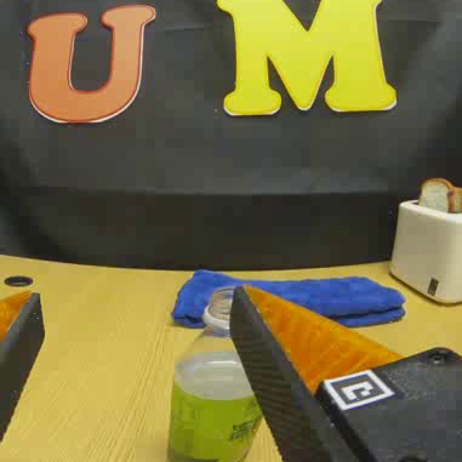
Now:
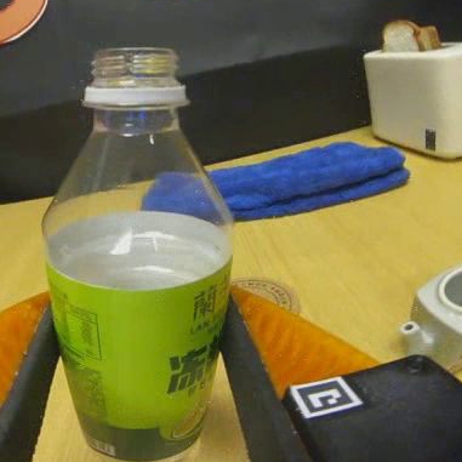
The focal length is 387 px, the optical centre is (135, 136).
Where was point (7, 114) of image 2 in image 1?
[73, 186]
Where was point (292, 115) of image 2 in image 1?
[322, 242]
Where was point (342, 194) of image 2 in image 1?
[340, 325]
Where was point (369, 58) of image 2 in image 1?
[403, 208]
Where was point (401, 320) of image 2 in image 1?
hidden
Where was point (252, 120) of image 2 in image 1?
[286, 241]
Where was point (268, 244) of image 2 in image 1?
hidden
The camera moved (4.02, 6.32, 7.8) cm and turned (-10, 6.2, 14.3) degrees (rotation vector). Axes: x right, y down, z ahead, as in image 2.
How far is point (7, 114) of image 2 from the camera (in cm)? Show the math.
In image 1: (73, 186)
Lens distortion: too large to triangulate
Depth by eye ~ 65.8 cm
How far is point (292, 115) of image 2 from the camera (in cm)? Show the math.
In image 1: (322, 242)
Lens distortion: too large to triangulate
Depth by eye ~ 60.8 cm
